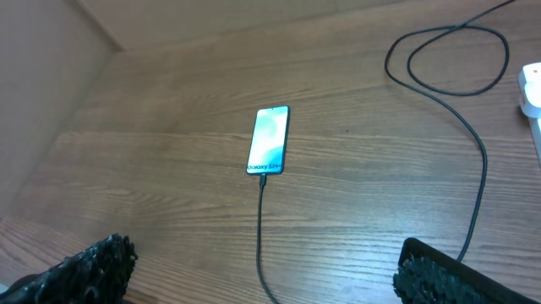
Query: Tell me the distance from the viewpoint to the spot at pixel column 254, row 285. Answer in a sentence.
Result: From where the picture was taken, the spot at pixel column 254, row 285 is about 43.2 centimeters away.
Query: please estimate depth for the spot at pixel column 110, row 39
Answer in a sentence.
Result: The distance from the camera to the spot at pixel column 110, row 39 is 103.5 centimeters.
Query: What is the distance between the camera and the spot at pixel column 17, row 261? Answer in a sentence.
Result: The distance between the lens and the spot at pixel column 17, row 261 is 67.5 centimeters.
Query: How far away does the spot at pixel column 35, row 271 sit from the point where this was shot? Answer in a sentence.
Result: Measured from the camera, the spot at pixel column 35, row 271 is 63.2 centimeters away.
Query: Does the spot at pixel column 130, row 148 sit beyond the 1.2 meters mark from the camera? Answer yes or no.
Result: No.
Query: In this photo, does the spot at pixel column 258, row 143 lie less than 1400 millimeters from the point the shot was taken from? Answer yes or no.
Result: Yes.
